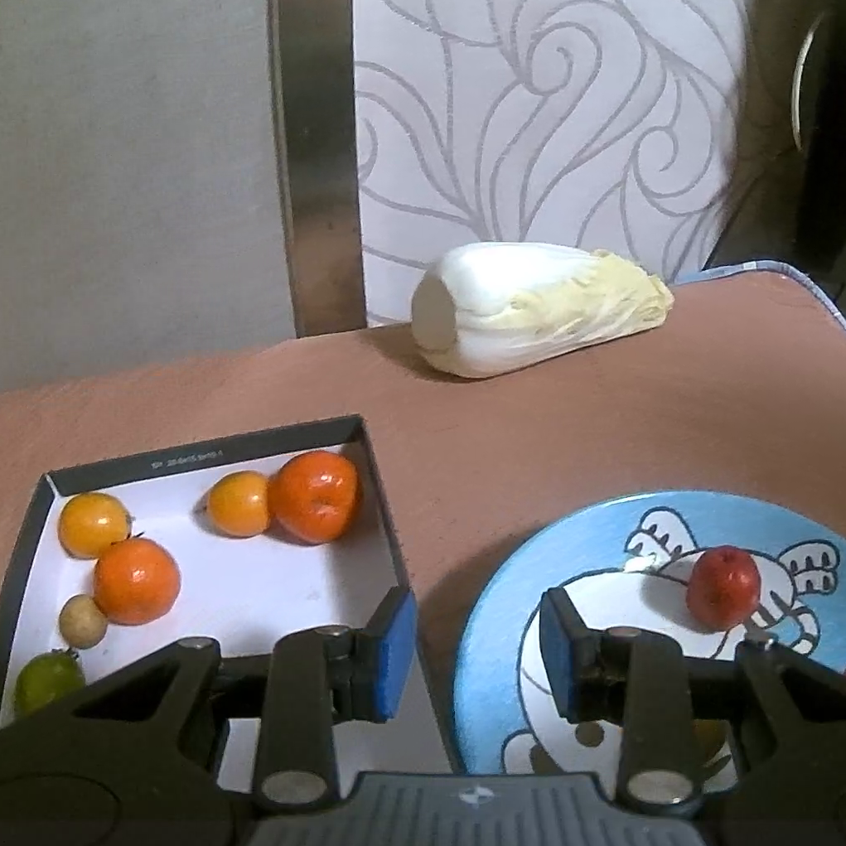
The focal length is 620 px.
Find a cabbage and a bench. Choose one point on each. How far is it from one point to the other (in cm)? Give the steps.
Cabbage: pixel (539, 320), depth ≈ 37.5 cm
Bench: pixel (770, 437), depth ≈ 36.4 cm
Difference across the image ≈ 16.4 cm
Depth difference = 37.5 - 36.4 = 1.1 cm
Distance = sqrt(difference across the image^2 + depth difference^2) = sqrt(16.4^2 + 1.1^2) = 16.4 cm
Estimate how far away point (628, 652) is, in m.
0.10
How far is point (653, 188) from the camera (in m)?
0.58
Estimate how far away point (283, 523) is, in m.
0.27
